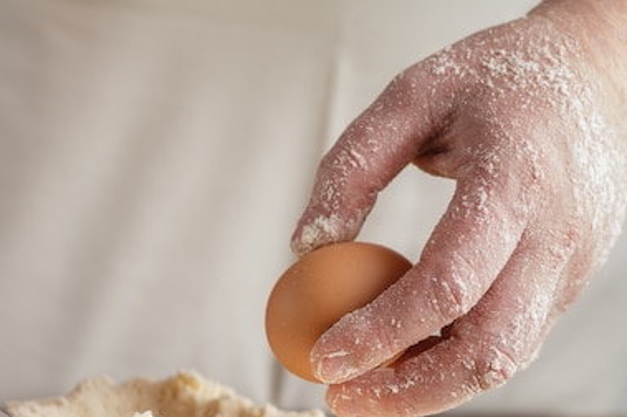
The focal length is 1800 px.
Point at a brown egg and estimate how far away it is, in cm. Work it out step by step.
Position in the image: (325, 297)
Edge pixels: (270, 345), (381, 245)
Span in pixels = √((381 − 270)² + (345 − 245)²) = 149 px
Real span ≈ 4.7 cm
Depth = focal length × real span ÷ span in pixels = 1800 × 4.7 ÷ 149 = 56.8 cm
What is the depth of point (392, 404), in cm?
56.0
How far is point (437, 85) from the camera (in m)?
0.58
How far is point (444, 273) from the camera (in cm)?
54.4
